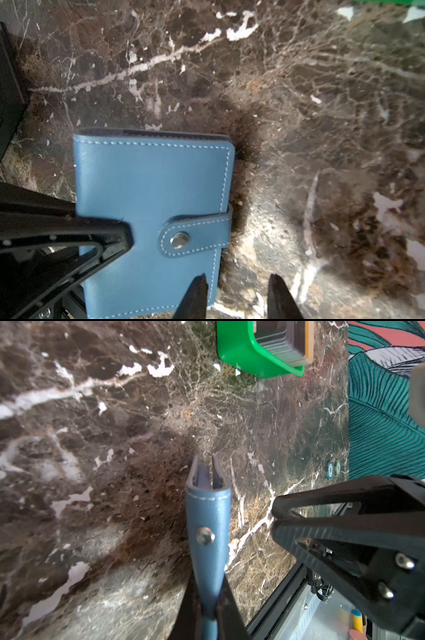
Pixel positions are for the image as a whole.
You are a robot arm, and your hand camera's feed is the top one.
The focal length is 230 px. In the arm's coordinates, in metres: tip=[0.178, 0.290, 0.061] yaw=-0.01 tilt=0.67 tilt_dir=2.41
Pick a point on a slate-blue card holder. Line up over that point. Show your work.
Slate-blue card holder: pixel (151, 200)
Where the gripper would land: (274, 245)
Error right in the image ≈ -0.048 m
Error up in the image ≈ 0.030 m
Image right, in the arm's axes = (cos(yaw), sin(yaw)) = (cos(-0.01), sin(-0.01)) = (1.000, -0.010)
Image up, in the arm's axes = (-sin(yaw), cos(yaw)) = (0.010, 1.000)
Move = error right * image right + error up * image up = -0.048 * (1.000, -0.010) + 0.030 * (0.010, 1.000) = (-0.048, 0.030) m
Goal = tip + move = (0.178, 0.290) + (-0.048, 0.030) = (0.130, 0.320) m
Length of the move = sqrt((-0.048)^2 + 0.030^2) = 0.057 m
Lined up to begin with (within 0.02 m)? 0.057 >= 0.02, so no
